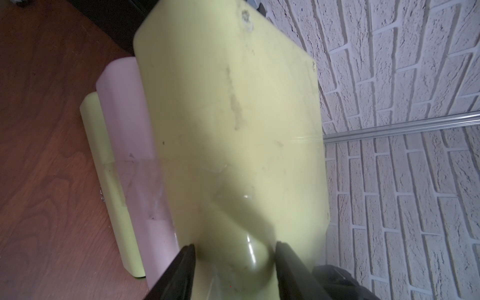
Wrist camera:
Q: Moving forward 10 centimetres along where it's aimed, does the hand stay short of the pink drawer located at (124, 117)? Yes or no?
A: No
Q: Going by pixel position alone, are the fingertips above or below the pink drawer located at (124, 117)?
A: Below
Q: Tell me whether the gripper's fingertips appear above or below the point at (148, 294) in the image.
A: Above
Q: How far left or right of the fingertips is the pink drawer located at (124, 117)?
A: Left 8.3 centimetres
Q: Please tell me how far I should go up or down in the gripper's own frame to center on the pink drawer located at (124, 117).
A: Up 5.4 centimetres
